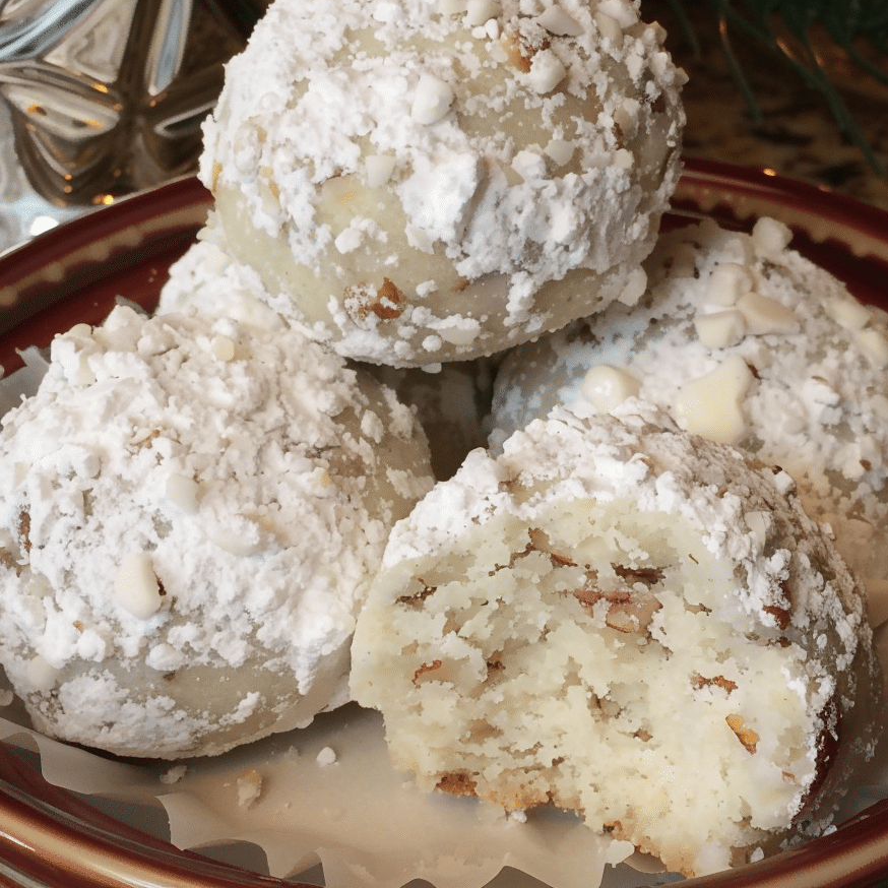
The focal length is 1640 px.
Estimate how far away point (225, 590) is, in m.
0.116
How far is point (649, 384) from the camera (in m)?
0.130
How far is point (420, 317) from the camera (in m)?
0.121
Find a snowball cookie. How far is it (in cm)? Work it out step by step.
Location: (621, 640)
Edge pixels: (380, 570), (871, 711)
Span in pixels = √((871 − 380)² + (711 − 570)²) = 511 px
True span ≈ 3.6 cm
Depth = focal length × true span / span in pixels = 1640 × 3.6 / 511 = 11.6 cm
